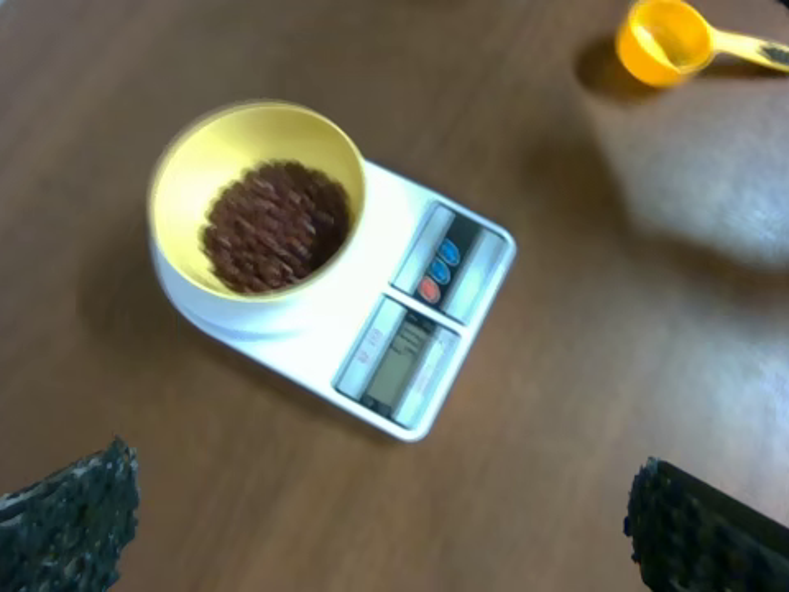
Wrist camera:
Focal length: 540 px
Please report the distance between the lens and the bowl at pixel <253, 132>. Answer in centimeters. 32.3 cm.
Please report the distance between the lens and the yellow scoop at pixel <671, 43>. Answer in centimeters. 40.8 cm.
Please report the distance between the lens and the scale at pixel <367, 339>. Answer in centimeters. 33.0 cm.
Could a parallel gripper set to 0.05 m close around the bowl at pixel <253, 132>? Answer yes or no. No.
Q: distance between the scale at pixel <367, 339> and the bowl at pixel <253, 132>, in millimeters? 144 mm.
